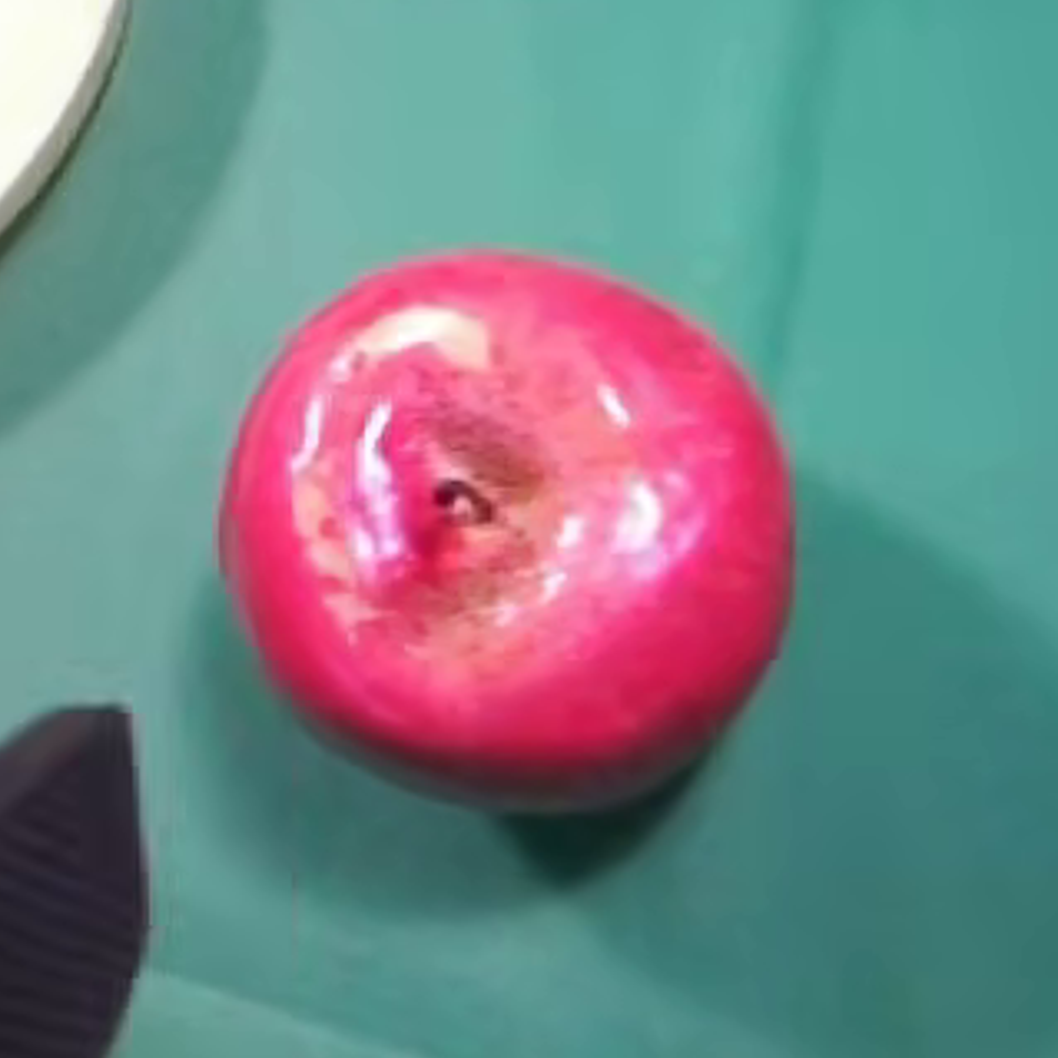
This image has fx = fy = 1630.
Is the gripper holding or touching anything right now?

No, the gripper doesn't appear to be holding or touching anything.

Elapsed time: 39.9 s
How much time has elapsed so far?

The elapsed time is 39.9 s.

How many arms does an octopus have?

Eight arms

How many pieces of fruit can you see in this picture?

I can see one piece of fruit.

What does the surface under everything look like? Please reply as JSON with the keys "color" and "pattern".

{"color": "teal green", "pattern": "plain"}

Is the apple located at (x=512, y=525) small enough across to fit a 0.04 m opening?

no

